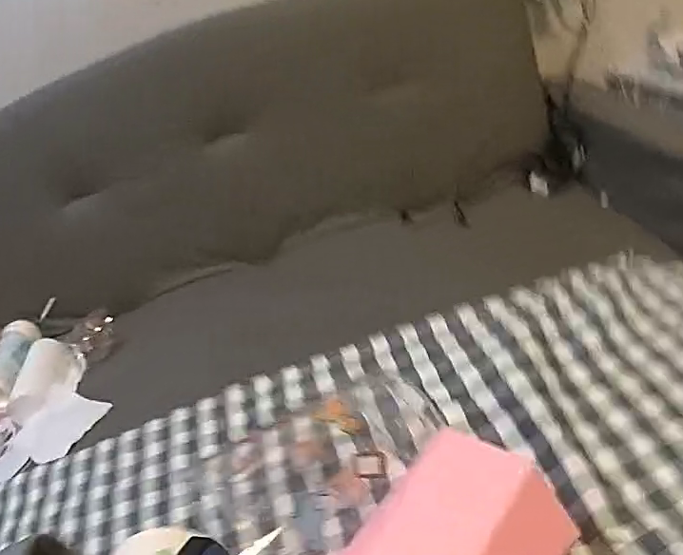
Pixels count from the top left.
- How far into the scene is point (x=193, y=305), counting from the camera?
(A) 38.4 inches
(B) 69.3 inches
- A
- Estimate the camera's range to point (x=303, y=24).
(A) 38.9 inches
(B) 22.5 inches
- A
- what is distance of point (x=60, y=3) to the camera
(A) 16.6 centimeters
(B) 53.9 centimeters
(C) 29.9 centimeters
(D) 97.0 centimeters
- D
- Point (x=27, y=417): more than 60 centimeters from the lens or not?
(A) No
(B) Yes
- B
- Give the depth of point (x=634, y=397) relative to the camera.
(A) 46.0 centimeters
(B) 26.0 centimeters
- B
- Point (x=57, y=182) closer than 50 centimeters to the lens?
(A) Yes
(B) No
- B
